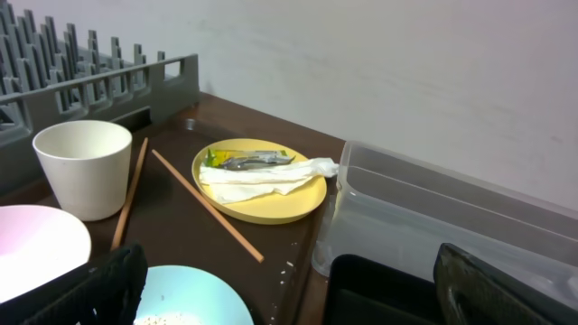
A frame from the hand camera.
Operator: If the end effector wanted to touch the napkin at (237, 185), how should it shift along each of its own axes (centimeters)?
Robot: It's 6.6 centimeters left, 12.0 centimeters down and 26.8 centimeters forward in the gripper's frame.
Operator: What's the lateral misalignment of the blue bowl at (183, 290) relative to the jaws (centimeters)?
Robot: That's 8.7 centimeters left.
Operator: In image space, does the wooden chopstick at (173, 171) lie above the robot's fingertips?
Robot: Yes.
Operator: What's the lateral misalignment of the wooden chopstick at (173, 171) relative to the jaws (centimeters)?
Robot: That's 15.1 centimeters left.
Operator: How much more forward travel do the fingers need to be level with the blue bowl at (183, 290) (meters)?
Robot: 0.105 meters ahead.
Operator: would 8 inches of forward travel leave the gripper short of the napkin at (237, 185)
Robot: yes
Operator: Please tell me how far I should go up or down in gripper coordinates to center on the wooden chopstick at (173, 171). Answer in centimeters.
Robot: Shift 10.1 centimeters down.
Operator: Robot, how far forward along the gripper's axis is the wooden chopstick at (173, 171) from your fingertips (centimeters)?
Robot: Something like 27.3 centimeters.
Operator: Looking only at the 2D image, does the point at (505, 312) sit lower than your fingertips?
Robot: Yes.
